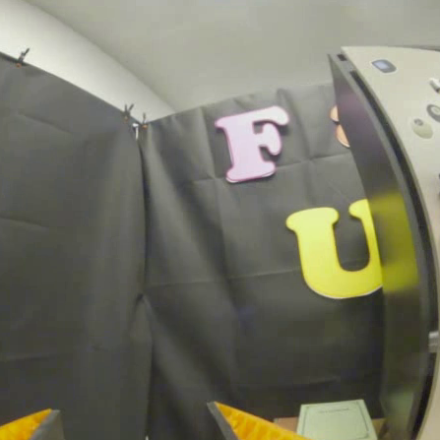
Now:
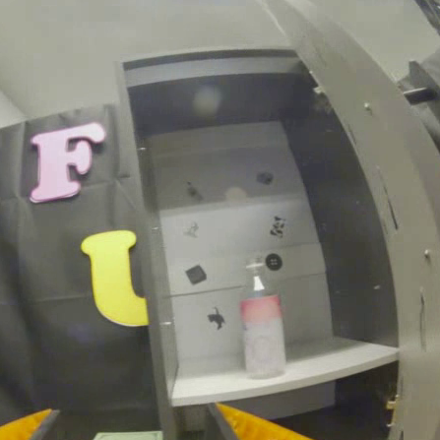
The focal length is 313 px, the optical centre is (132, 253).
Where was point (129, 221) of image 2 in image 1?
[328, 199]
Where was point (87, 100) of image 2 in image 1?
[227, 86]
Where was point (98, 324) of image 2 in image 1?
[309, 297]
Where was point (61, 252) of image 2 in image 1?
[265, 229]
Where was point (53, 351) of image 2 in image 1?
[261, 326]
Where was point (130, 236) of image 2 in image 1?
[332, 213]
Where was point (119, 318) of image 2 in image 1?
[328, 291]
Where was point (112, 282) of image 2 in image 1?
[319, 256]
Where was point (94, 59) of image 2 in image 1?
[229, 45]
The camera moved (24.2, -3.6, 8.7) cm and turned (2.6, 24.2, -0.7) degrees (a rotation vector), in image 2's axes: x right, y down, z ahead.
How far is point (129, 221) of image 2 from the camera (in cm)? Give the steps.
In image 1: (328, 199)
Lens distortion: too large to triangulate
Estimated depth ~ 98.8 cm
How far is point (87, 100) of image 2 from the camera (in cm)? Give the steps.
In image 1: (227, 86)
Lens distortion: too large to triangulate
Estimated depth ~ 273.6 cm
